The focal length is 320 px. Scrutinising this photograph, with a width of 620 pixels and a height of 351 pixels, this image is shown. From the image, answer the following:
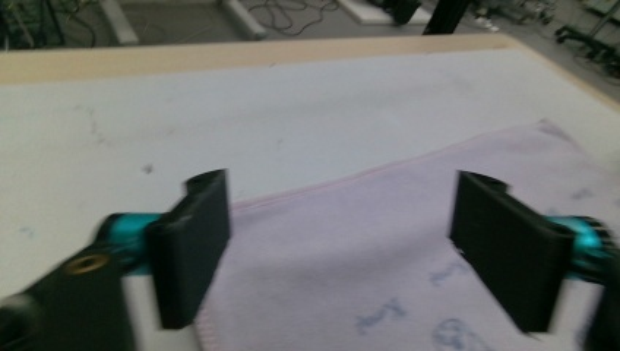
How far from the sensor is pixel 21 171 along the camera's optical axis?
0.161 meters

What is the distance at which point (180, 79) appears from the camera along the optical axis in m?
0.238

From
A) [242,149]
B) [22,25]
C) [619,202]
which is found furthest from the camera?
[22,25]

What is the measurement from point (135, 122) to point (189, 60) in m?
0.098

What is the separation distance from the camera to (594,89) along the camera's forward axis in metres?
0.431

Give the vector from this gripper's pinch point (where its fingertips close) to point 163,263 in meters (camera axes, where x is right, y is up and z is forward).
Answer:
(-0.040, -0.012, -0.048)

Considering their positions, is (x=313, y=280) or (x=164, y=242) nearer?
(x=164, y=242)

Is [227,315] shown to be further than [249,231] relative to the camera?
No

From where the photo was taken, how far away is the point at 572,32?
9.231 ft

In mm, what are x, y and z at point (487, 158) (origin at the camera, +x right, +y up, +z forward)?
(146, 13, 258)

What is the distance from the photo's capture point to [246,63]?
28.1cm

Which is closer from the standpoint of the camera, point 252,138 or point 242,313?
point 242,313

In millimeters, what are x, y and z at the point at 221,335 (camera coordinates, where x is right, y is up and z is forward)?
(-36, -68, 132)

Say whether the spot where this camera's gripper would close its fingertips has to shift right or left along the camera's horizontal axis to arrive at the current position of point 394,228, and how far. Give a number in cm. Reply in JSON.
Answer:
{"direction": "right", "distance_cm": 4.0}

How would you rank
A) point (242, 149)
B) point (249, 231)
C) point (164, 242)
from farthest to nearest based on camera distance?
point (242, 149)
point (249, 231)
point (164, 242)

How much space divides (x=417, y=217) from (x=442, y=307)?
2.20 inches

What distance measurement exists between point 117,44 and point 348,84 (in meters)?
1.317

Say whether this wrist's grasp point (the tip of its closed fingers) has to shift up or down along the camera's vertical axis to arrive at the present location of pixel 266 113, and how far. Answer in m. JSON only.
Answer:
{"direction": "up", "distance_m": 0.052}

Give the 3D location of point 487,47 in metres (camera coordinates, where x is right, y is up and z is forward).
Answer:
(0.267, 0.189, 0.468)

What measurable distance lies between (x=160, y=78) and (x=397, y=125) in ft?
0.614

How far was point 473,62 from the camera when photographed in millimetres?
385

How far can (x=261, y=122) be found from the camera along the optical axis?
226 millimetres

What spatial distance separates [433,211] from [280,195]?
0.100 metres

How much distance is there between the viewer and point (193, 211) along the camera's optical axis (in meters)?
0.072

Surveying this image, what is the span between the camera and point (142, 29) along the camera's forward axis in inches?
54.56

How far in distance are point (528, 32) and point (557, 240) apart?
3528mm

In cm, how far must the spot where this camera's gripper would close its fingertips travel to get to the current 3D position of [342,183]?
9.2
